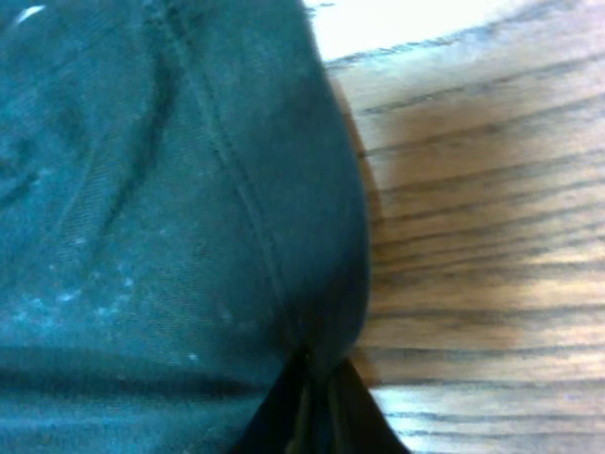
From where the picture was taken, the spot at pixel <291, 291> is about 9 cm away.
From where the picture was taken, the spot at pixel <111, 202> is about 9 cm away.
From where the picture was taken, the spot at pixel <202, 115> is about 8 cm away.
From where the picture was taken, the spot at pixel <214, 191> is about 9 cm away.
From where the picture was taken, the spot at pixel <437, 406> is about 10 cm away.
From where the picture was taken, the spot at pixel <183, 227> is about 9 cm away.
